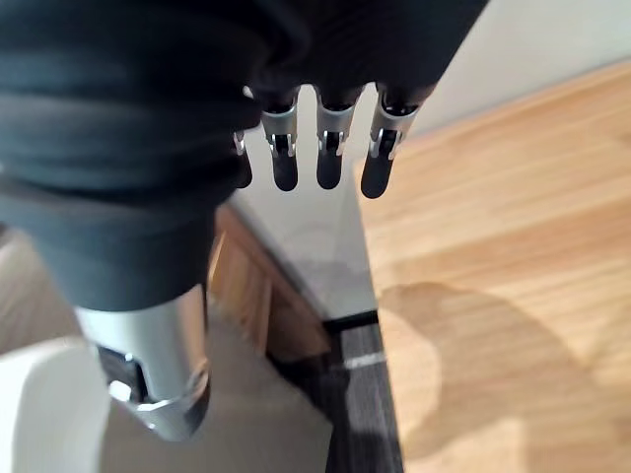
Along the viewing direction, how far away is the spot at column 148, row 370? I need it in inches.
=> 3.1 inches or so.
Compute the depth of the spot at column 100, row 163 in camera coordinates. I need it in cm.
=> That's 4.8 centimeters.
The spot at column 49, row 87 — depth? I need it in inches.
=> I'd estimate 1.6 inches.
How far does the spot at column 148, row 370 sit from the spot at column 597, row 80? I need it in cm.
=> My estimate is 67.6 centimeters.
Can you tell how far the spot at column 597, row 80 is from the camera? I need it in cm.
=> Roughly 45.7 centimeters from the viewpoint.
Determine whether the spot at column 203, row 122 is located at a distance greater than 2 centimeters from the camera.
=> Yes.
